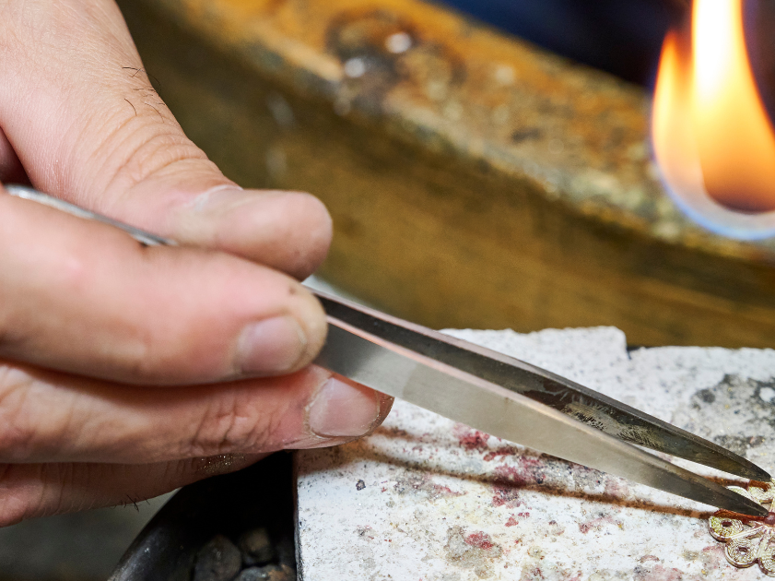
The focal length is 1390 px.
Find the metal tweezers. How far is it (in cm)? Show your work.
Position in the image: (504, 395)
Edges: (6, 190), (764, 511)
Size in pixels = √((764 - 6)² + (511 - 190)²) = 823 px
Actual size ≈ 13.6 cm
Distance from the camera = focal length · actual size / size in pixels = 1390 · 13.6 / 823 = 23.0 cm
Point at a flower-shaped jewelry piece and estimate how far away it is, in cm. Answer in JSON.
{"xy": [773, 529], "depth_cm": 23.8}
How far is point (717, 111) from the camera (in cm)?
25.2
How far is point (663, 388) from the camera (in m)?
0.265
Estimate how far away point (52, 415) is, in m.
0.223
